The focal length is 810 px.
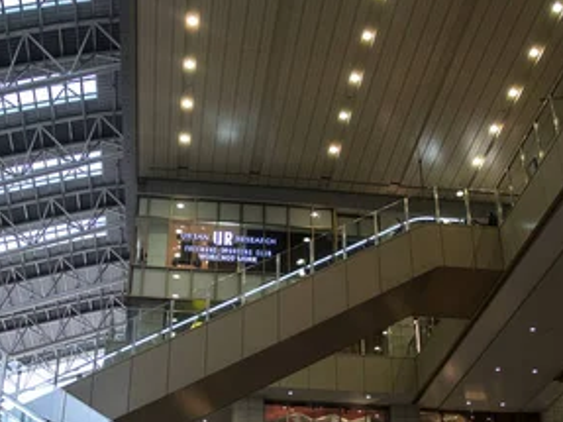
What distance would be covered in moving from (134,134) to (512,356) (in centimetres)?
1254

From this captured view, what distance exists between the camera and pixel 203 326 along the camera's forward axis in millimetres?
18104

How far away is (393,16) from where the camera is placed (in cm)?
1968

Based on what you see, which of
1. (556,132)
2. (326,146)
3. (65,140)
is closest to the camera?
(556,132)

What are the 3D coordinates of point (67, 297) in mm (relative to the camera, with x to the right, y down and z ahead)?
(-11704, 4719, 43492)

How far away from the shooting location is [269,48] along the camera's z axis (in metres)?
20.6

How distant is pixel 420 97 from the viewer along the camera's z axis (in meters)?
22.6

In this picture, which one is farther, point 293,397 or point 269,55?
point 293,397

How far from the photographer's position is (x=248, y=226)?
26.6m

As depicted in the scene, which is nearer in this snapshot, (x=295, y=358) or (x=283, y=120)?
(x=295, y=358)

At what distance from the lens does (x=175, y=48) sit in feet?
67.3

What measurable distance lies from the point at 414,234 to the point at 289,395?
882cm

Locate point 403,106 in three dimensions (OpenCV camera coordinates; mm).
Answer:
(3376, -2874, 23002)

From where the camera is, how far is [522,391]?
24.7 meters

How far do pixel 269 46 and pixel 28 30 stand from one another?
32.0 feet

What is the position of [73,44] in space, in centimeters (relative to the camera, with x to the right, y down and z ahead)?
(-693, -552, 2708)

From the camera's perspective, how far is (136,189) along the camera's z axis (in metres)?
26.1

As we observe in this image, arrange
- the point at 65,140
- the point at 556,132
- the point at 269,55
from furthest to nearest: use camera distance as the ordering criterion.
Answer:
1. the point at 65,140
2. the point at 269,55
3. the point at 556,132

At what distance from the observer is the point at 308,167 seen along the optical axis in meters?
26.2

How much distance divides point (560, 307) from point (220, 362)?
26.1 ft

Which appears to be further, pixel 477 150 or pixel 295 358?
pixel 477 150

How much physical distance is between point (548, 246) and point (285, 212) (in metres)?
11.7

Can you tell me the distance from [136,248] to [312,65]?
8644mm
